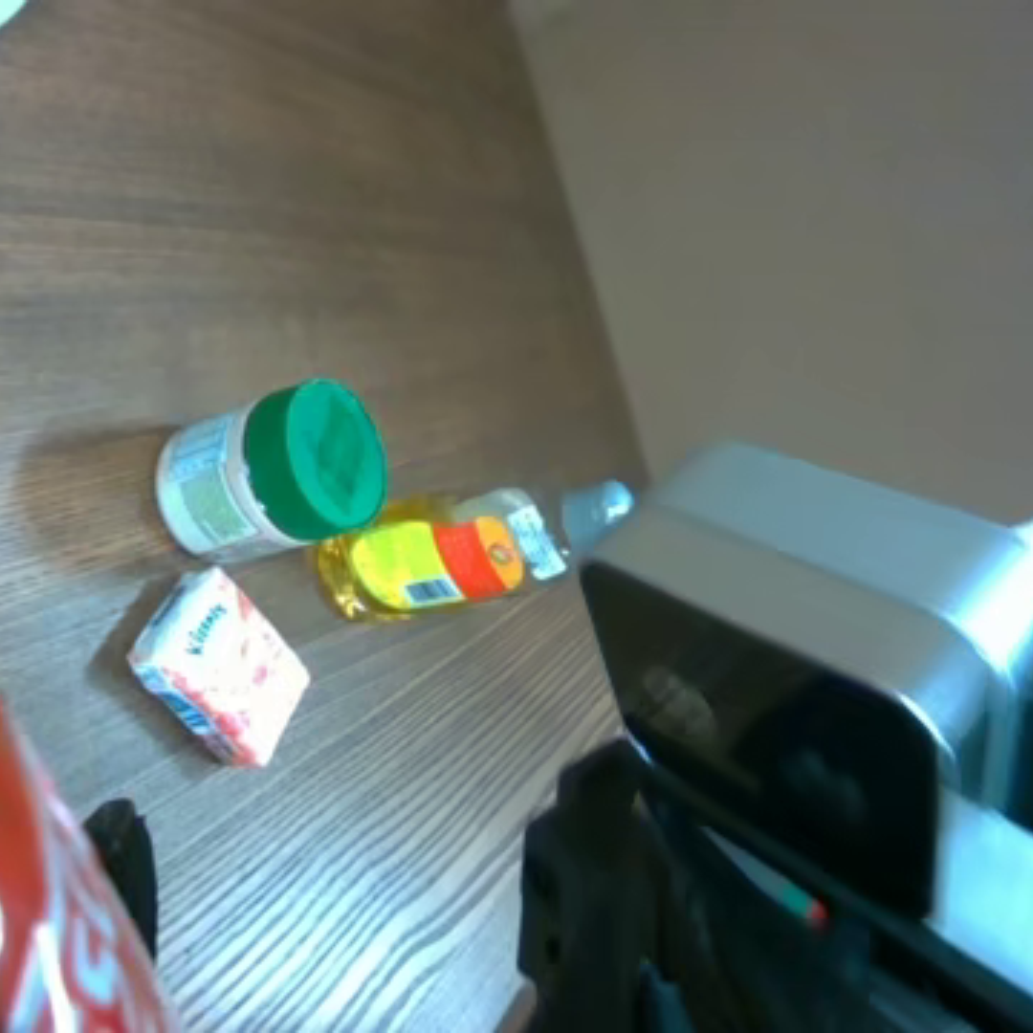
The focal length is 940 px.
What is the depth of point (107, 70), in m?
0.44
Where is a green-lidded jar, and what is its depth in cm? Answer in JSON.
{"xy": [274, 469], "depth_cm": 36.8}
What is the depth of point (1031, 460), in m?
0.78
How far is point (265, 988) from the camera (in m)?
0.41
